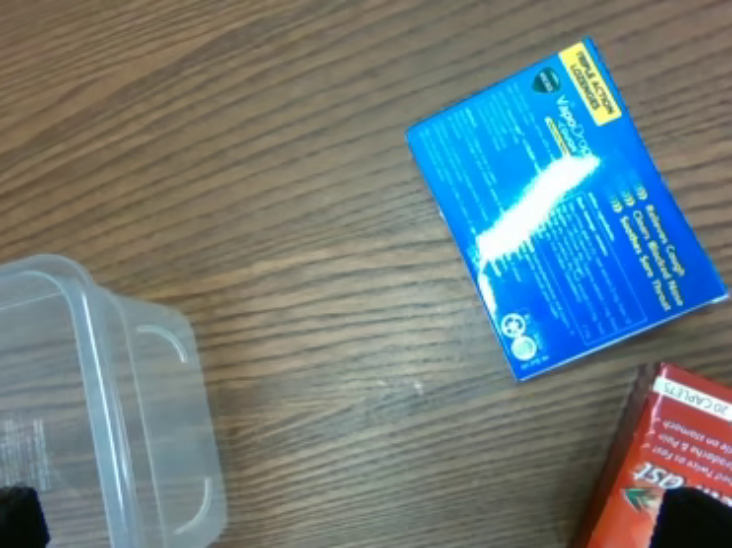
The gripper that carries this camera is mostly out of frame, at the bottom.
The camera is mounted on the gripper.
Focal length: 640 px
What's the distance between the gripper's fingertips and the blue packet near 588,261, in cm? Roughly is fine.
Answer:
18 centimeters
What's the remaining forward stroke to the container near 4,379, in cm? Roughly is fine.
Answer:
21 centimeters
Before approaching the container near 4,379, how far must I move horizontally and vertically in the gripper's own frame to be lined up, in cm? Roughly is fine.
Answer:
Left by 17 centimeters and down by 11 centimeters
